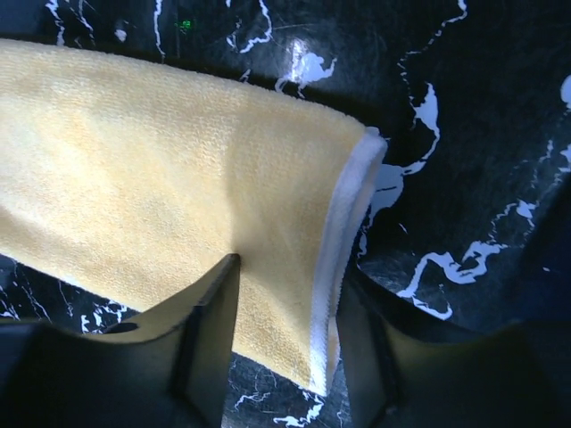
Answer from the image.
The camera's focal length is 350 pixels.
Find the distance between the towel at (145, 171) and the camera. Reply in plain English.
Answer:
Close to 0.140 m.
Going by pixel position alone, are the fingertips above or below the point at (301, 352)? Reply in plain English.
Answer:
In the image, the fingertips are above the point at (301, 352).
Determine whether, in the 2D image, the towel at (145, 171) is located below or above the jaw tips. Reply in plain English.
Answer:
In the 2D image, the towel at (145, 171) is above the jaw tips.
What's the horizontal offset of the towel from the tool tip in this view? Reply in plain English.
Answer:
0.056 m to the left, more or less.
